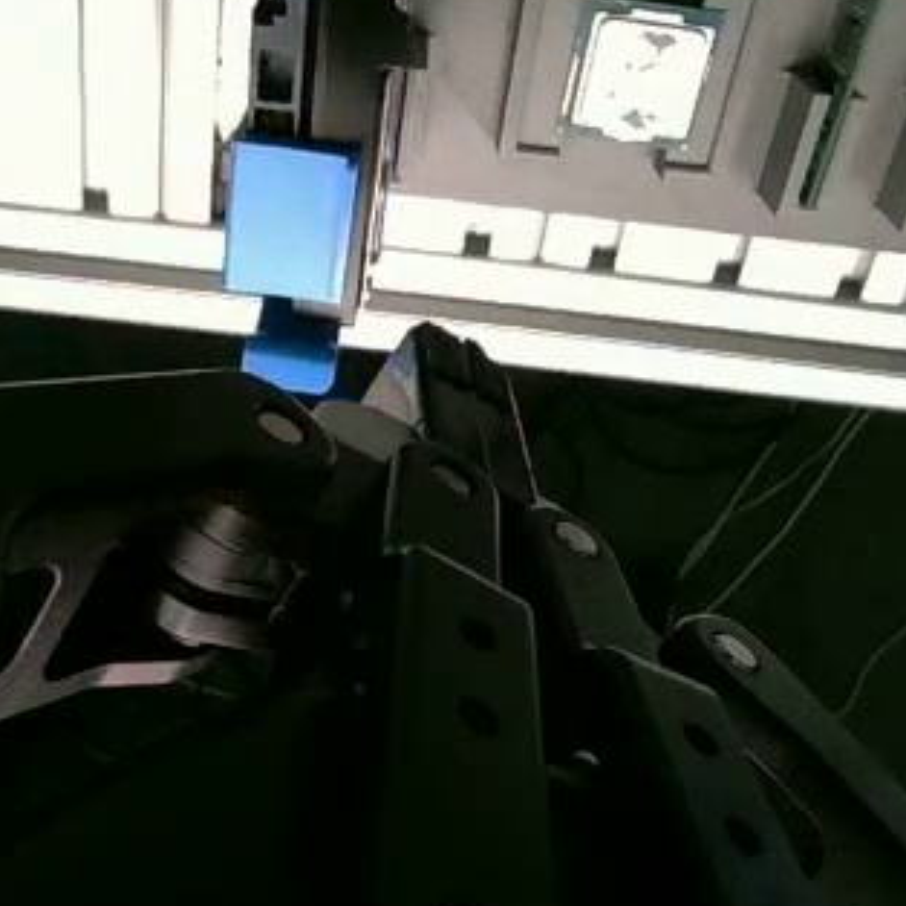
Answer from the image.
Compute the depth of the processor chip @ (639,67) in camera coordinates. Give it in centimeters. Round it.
30
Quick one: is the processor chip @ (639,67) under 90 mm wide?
Yes
